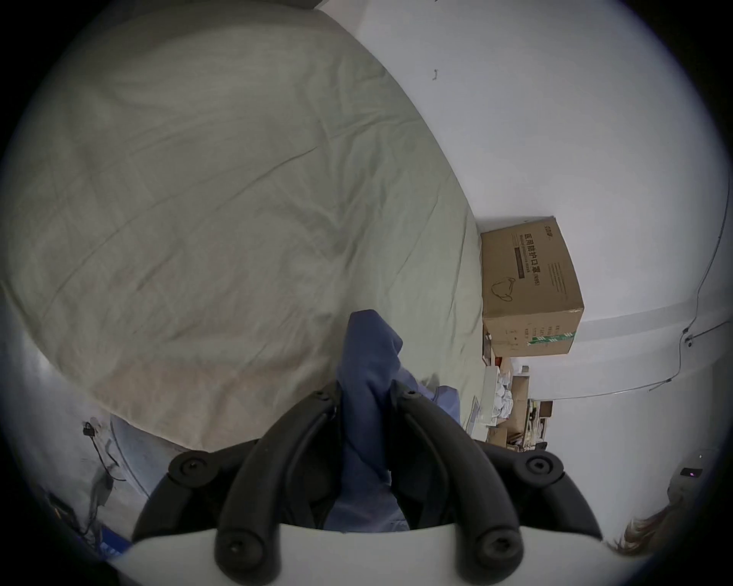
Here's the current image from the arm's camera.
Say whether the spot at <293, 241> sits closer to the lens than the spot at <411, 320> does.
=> yes
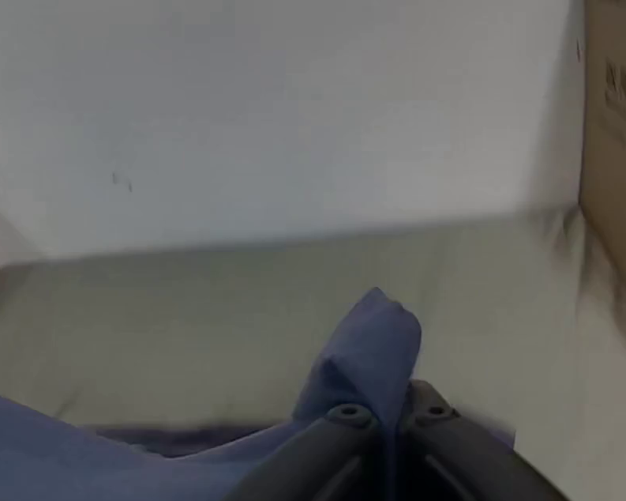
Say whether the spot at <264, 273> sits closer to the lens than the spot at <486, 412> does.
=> no
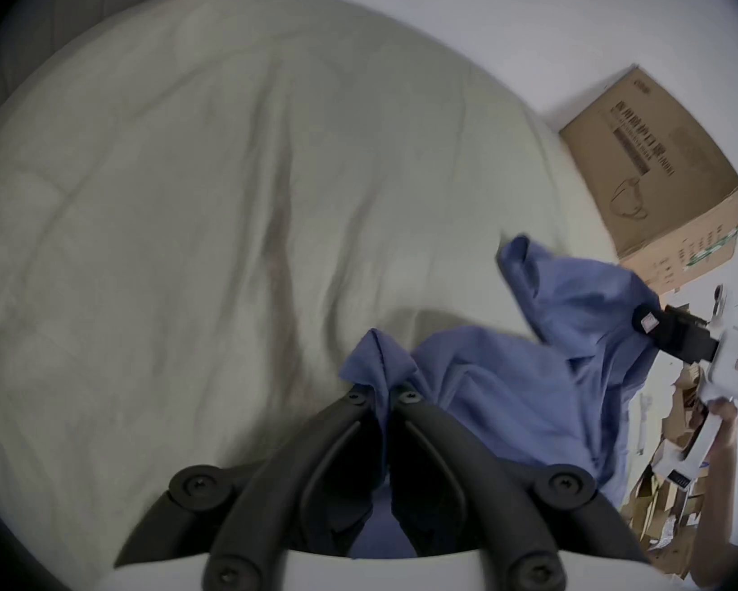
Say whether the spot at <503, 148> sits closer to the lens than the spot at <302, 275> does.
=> no
